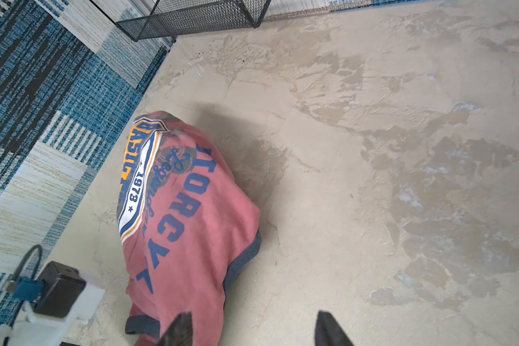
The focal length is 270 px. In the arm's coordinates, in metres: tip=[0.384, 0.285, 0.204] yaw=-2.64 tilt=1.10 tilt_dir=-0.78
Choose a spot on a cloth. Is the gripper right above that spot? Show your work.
Cloth: pixel (189, 218)
Going straight down, the gripper lands at: (357, 345)
Offset right in the picture ≈ -0.123 m
Offset up in the picture ≈ 0.103 m
Picture right, in the arm's axes = (cos(yaw), sin(yaw)) = (cos(-2.64), sin(-2.64)) = (-0.877, -0.481)
Picture up, in the arm's axes = (-sin(yaw), cos(yaw)) = (0.481, -0.877)
Move = offset right × picture right + offset up × picture up = -0.123 × (-0.877, -0.481) + 0.103 × (0.481, -0.877) = (0.157, -0.031) m
New position = tip + move = (0.384, 0.285) + (0.157, -0.031) = (0.541, 0.254) m
Length of the move = √(0.157² + (-0.031)²) = 0.160 m
Lined up (within 0.02 m)? 0.160 ≥ 0.02, so no
